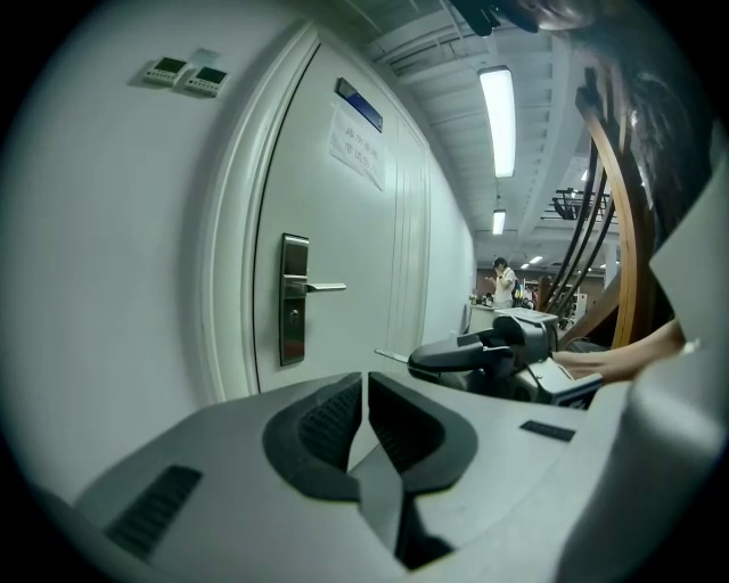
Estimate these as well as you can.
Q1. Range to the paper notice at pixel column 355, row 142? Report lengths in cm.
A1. 50.6 centimeters

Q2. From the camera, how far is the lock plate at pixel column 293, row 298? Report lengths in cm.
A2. 39.8 centimeters

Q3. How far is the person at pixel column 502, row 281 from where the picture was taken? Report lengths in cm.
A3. 239.1 centimeters

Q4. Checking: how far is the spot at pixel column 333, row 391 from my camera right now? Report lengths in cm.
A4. 8.1 centimeters

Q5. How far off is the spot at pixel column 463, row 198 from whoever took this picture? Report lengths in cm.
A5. 225.2 centimeters

